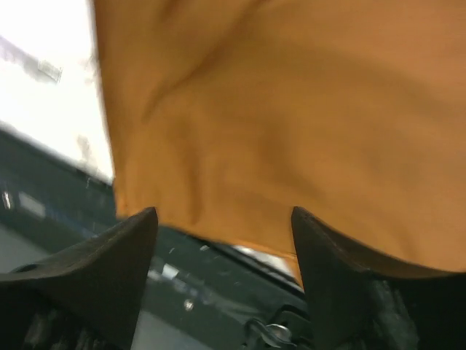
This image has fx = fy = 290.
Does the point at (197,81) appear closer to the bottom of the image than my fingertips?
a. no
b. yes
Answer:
a
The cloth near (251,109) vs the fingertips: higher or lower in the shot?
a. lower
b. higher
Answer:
b
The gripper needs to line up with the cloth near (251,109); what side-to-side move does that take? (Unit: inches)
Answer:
right by 0.8 inches
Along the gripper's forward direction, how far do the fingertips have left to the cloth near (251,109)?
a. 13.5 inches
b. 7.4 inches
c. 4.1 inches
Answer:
c
